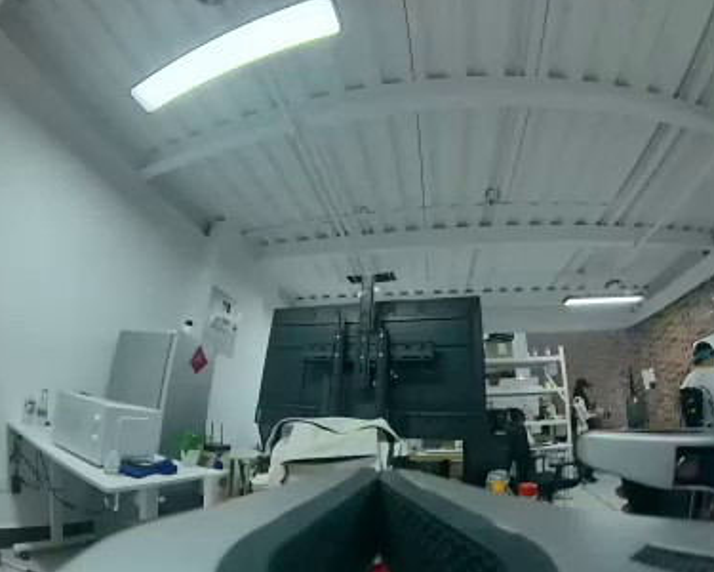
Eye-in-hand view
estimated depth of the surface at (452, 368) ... 1265 millimeters
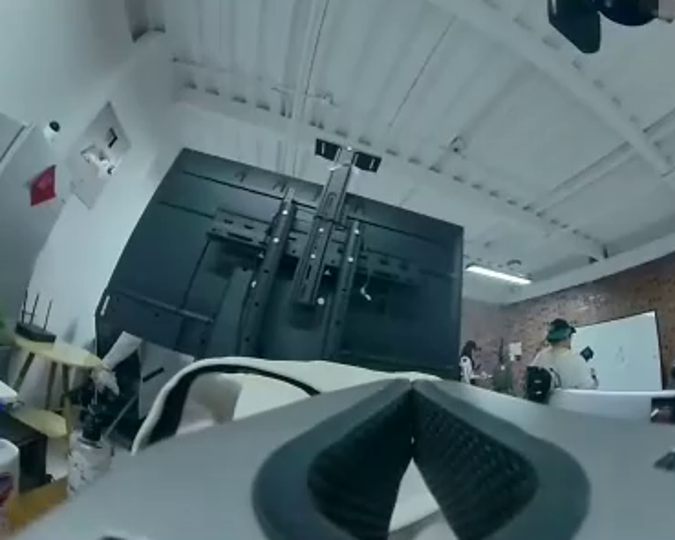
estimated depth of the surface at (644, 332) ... 1848 millimeters
